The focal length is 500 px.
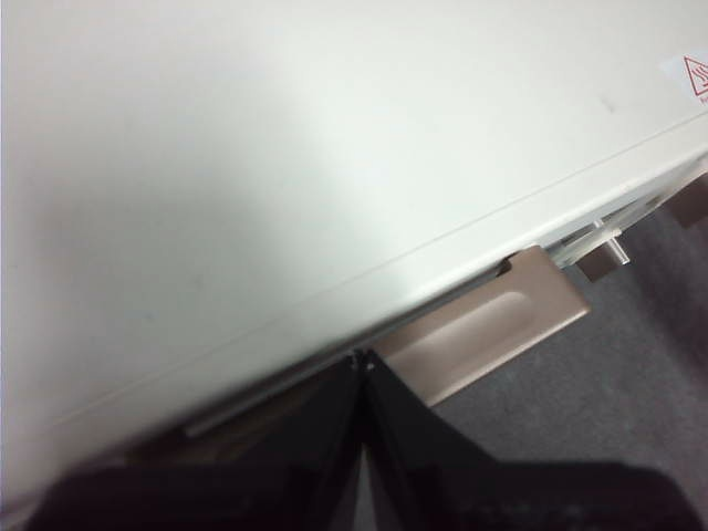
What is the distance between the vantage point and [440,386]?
13.7 cm

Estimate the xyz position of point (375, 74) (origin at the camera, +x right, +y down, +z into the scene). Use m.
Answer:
(0.005, -0.066, 0.173)

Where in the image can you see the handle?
[487, 325]

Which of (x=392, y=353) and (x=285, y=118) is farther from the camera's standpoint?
(x=285, y=118)

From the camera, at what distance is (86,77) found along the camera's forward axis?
155mm

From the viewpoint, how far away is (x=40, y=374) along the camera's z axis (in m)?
0.122

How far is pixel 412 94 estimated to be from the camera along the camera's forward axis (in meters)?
0.172

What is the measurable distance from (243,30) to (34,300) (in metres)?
0.108

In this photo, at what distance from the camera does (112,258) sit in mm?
136

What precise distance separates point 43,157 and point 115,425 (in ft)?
0.260

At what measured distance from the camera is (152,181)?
14.5cm

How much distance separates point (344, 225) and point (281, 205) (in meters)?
0.020

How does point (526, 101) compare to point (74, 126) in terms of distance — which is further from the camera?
point (526, 101)

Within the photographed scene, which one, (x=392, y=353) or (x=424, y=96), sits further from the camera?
(x=424, y=96)

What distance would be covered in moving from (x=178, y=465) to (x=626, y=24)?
0.222 m

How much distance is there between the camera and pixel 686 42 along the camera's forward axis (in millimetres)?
201

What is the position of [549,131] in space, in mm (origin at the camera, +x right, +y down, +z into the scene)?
(64, -47, 174)

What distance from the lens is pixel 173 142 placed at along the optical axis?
151 mm
